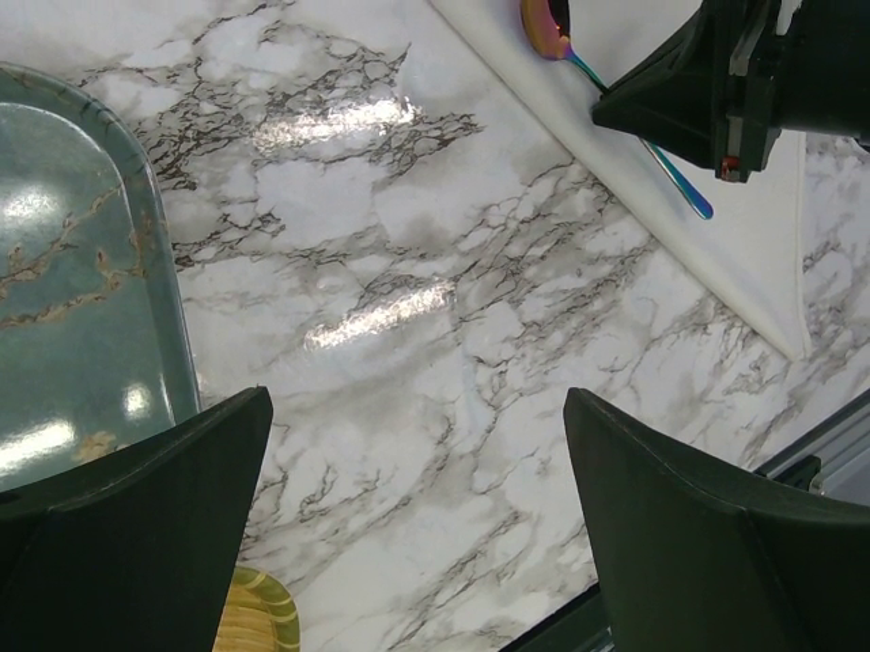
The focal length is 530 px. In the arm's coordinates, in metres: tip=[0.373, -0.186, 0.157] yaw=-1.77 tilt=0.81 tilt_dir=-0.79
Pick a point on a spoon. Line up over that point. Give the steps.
Spoon: at (553, 46)
Going straight down, the gripper lands at: (287, 316)
Gap right in the picture ≈ 0.142 m
Gap up in the picture ≈ 0.136 m
Picture right, in the arm's axes = (cos(yaw), sin(yaw)) = (cos(-1.77), sin(-1.77)) = (-0.198, -0.980)
Picture up, in the arm's axes = (-sin(yaw), cos(yaw)) = (0.980, -0.198)
Move = gap right * picture right + gap up * picture up = 0.142 * (-0.198, -0.980) + 0.136 * (0.980, -0.198) = (0.105, -0.166) m
New position = tip + move = (0.373, -0.186) + (0.105, -0.166) = (0.478, -0.352) m
Distance to move = sqrt(0.105^2 + (-0.166)^2) = 0.196 m
Lined up already (within 0.02 m)? 0.196 >= 0.02, so no
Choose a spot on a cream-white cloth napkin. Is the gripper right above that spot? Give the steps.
Cream-white cloth napkin: at (744, 254)
Going straight down, the gripper lands at: (287, 316)
Gap right in the picture ≈ 0.377 m
Gap up in the picture ≈ 0.014 m
Picture right, in the arm's axes = (cos(yaw), sin(yaw)) = (cos(-1.77), sin(-1.77)) = (-0.198, -0.980)
Picture up, in the arm's axes = (-sin(yaw), cos(yaw)) = (0.980, -0.198)
Move = gap right * picture right + gap up * picture up = 0.377 * (-0.198, -0.980) + 0.014 * (0.980, -0.198) = (-0.061, -0.372) m
New position = tip + move = (0.373, -0.186) + (-0.061, -0.372) = (0.312, -0.558) m
Distance to move = sqrt((-0.061)^2 + (-0.372)^2) = 0.377 m
Lined up (within 0.02 m)? 0.377 >= 0.02, so no
